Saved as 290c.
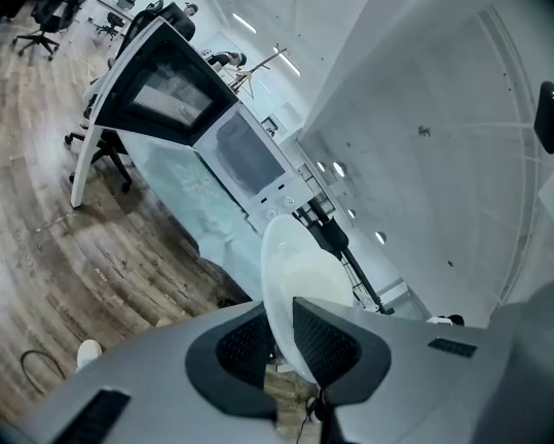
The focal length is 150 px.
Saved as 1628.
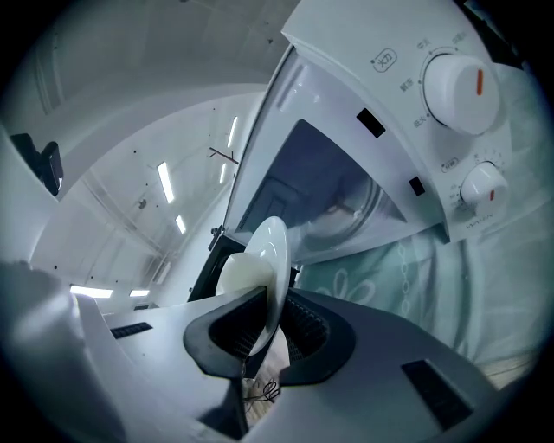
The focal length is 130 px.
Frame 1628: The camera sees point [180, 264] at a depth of 172in.
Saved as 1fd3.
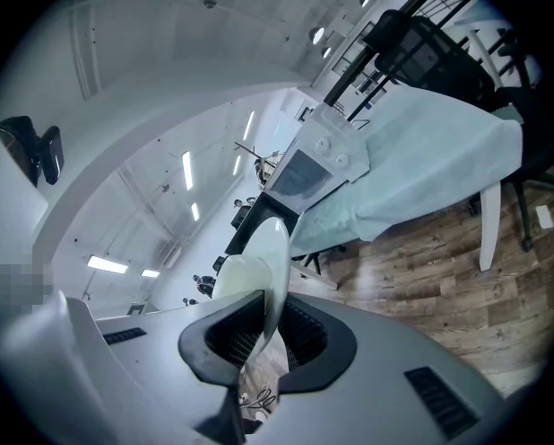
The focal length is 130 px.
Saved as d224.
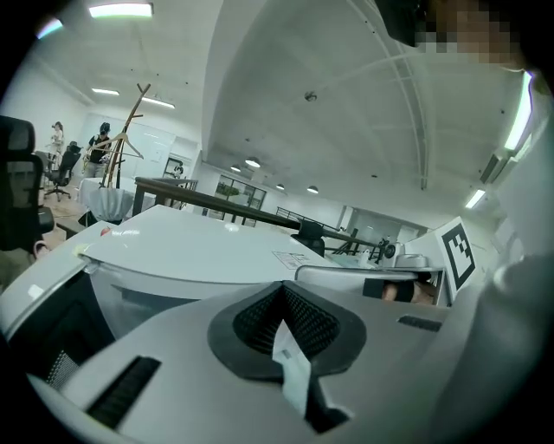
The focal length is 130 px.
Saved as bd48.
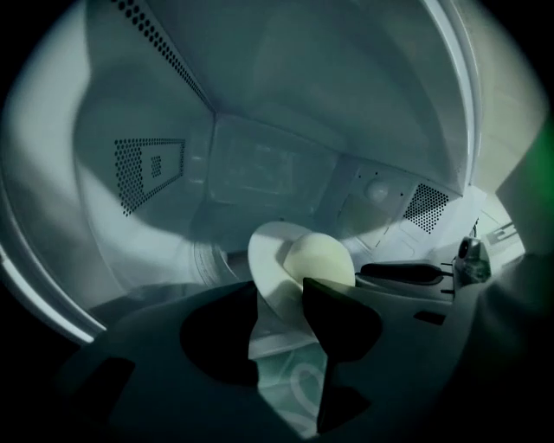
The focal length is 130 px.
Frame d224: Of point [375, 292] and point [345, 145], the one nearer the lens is point [375, 292].
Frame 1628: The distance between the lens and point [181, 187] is 140in.
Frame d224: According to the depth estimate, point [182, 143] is 129in from the camera.
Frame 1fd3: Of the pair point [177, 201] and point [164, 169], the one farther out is point [177, 201].
